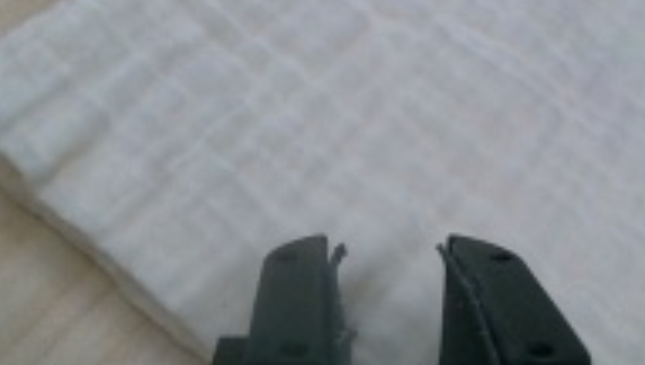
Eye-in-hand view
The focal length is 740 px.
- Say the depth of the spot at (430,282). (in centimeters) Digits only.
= 10.3
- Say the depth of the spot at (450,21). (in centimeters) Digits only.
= 16.1
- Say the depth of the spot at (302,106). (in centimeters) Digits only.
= 13.9
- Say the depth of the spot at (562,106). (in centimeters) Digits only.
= 15.1
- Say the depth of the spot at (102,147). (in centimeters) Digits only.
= 12.7
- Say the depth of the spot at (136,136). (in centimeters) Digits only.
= 12.9
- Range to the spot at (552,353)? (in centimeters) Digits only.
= 7.3
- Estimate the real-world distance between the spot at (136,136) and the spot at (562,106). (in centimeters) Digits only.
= 8.4
